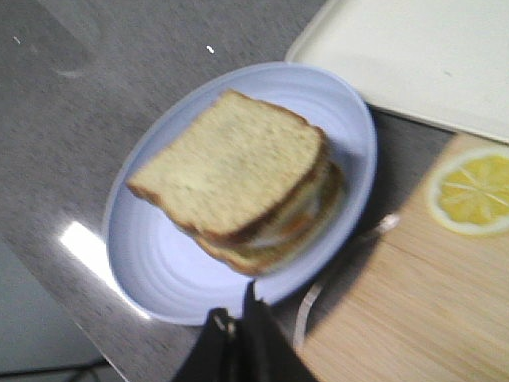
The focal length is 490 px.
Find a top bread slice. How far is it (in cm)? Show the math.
Location: (224, 179)
Edges: (175, 222), (294, 114)
Span in the image = √((294 - 175)² + (222 - 114)²) = 161 px
Physical span ≈ 11.1 cm
Depth = focal length × physical span / span in the image = 490 × 11.1 / 161 = 33.8 cm
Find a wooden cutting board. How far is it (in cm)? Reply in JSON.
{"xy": [435, 350], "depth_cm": 25.6}
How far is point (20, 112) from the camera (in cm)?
64.3
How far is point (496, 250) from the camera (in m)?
0.26
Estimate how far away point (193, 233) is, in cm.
33.9
